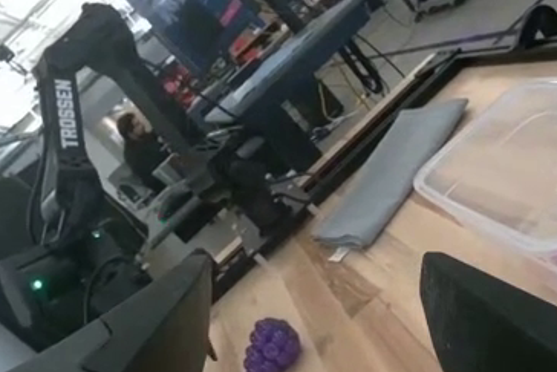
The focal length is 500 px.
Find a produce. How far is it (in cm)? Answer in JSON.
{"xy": [273, 352], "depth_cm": 46.6}
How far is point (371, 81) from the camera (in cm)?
163.6
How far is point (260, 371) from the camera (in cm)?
47.1
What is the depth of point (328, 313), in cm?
50.7
